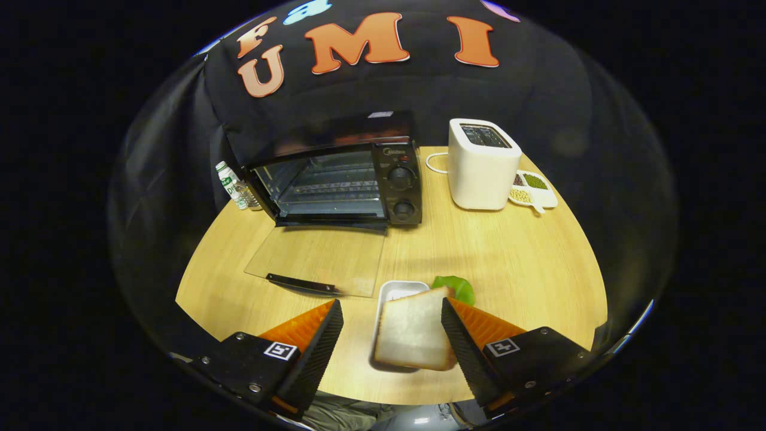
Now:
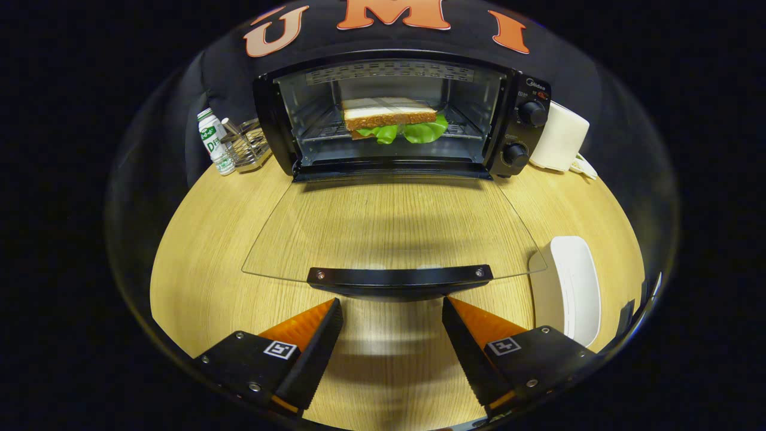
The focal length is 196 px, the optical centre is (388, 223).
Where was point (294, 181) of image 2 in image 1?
[276, 225]
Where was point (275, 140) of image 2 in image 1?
[261, 202]
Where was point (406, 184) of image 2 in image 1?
[339, 229]
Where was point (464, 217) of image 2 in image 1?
[360, 255]
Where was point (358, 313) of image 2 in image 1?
[288, 298]
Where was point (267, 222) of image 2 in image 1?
[262, 248]
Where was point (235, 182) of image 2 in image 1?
[249, 216]
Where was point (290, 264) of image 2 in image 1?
[268, 272]
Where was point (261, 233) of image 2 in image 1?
[258, 254]
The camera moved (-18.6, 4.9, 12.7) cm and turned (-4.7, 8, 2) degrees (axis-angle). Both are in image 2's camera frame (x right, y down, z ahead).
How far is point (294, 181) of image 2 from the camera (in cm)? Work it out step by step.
Match in image 1: (276, 225)
Lens distortion: too large to triangulate
Depth ≈ 23.1 cm
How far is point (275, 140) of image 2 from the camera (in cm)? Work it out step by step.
Match in image 1: (261, 202)
Lens distortion: too large to triangulate
Depth ≈ 18.8 cm
